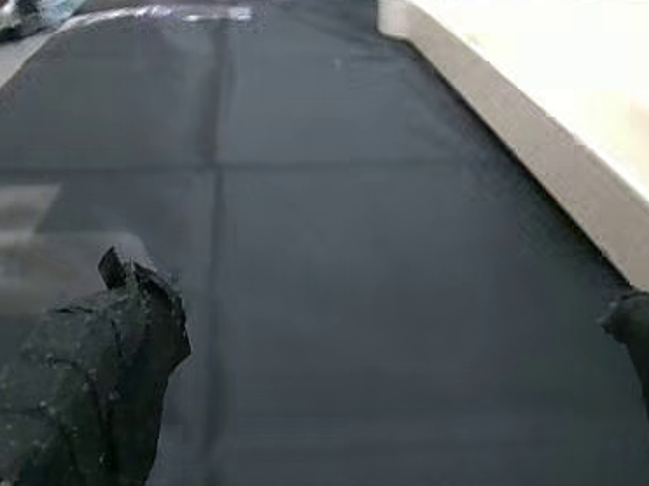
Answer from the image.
[request] What's the camera depth reading for the spot at (581,478)? No need to be exact.
[reply] 19 centimetres.
[request] Depth-wise, which is further back, the spot at (518,472) or the spot at (287,299)?
[reply] The spot at (287,299).
[request] Report the depth value at the spot at (219,282). No need to be exact.
[reply] 27 centimetres.
[request] Checking: how far is the spot at (254,409) from my camera right now? No need to be exact.
[reply] 21 centimetres.
[request] Camera-to-spot at (397,151) range? No need to be exact.
[reply] 38 centimetres.
[request] What's the z-distance of the spot at (338,21) from the camera? No need to be exact.
[reply] 65 centimetres.
